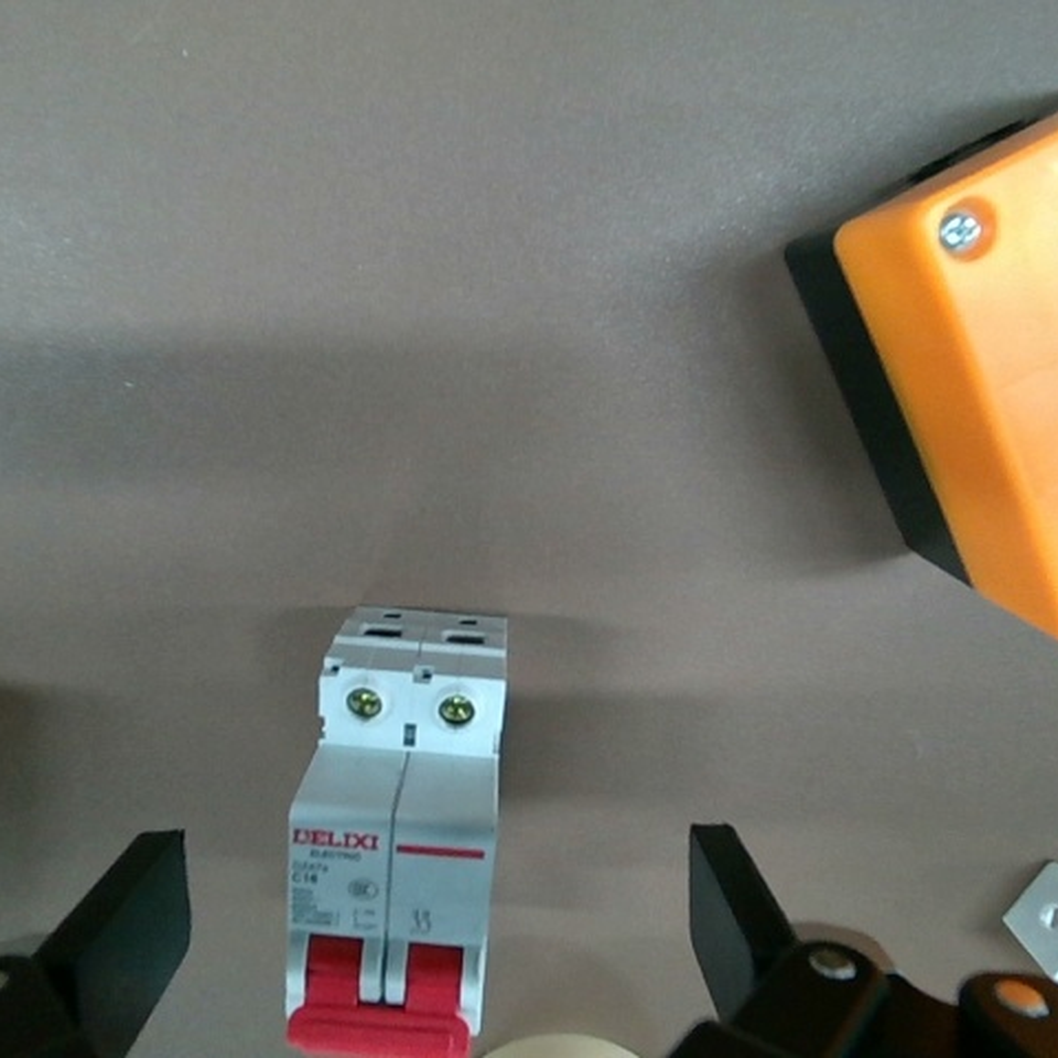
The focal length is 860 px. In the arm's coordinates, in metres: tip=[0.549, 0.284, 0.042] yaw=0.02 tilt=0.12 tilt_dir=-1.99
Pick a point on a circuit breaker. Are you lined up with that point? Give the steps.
Circuit breaker: at (404, 862)
Where the gripper would land: (438, 842)
Gap right in the image ≈ -0.004 m
Gap up in the image ≈ 0.008 m (measured parallel to the ground, though from here the point appears below the landing spot)
Image right, in the arm's axes = (cos(yaw), sin(yaw)) = (cos(0.02), sin(0.02)) = (1.000, 0.020)
Image up, in the arm's axes = (-sin(yaw), cos(yaw)) = (-0.020, 1.000)
Move = gap right * image right + gap up * image up = -0.004 * (1.000, 0.020) + 0.008 * (-0.020, 1.000) = (-0.004, 0.008) m
Target = tip + move = (0.549, 0.284) + (-0.004, 0.008) = (0.545, 0.292) m
Length of the move = sqrt((-0.004)^2 + 0.008^2) = 0.009 m
Lined up (within 0.02 m)? 0.009 < 0.02, so yes
